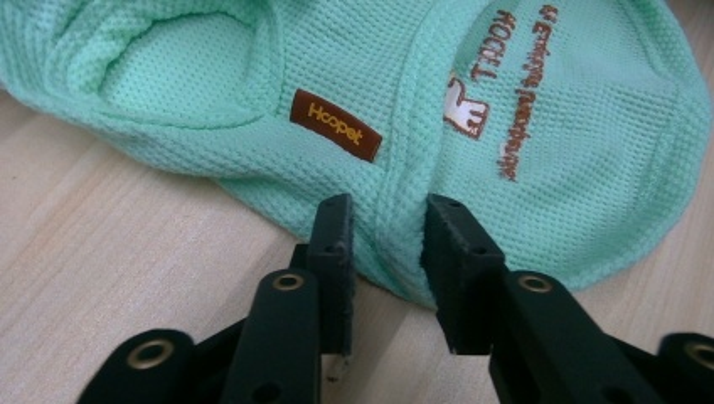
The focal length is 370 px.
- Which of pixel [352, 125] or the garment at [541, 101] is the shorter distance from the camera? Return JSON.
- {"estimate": "pixel [352, 125]"}
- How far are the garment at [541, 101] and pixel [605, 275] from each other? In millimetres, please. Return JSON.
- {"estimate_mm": 62}
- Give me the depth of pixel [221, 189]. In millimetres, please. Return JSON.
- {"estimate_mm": 117}
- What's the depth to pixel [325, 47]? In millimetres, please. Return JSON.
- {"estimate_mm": 115}
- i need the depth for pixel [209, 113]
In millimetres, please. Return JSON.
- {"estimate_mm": 104}
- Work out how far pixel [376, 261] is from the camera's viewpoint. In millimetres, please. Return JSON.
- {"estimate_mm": 97}
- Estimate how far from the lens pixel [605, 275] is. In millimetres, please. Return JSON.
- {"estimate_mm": 109}
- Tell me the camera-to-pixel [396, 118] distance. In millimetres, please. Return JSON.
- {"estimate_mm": 104}
